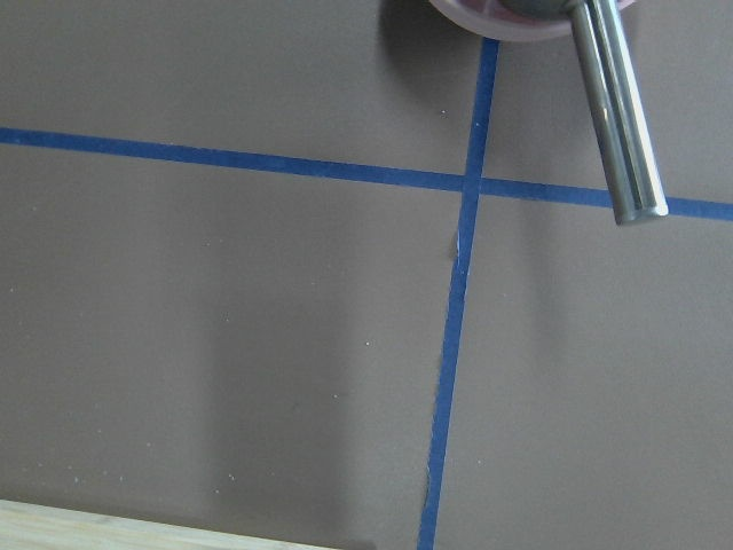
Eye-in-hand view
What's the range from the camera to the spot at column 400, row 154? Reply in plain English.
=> Maybe 32.1 cm.
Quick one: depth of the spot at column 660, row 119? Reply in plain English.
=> It's 31.0 cm away.
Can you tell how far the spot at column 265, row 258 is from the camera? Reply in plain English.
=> About 33.0 cm.
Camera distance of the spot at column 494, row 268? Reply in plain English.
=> About 32.1 cm.
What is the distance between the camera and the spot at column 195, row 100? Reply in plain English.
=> Roughly 32.7 cm from the viewpoint.
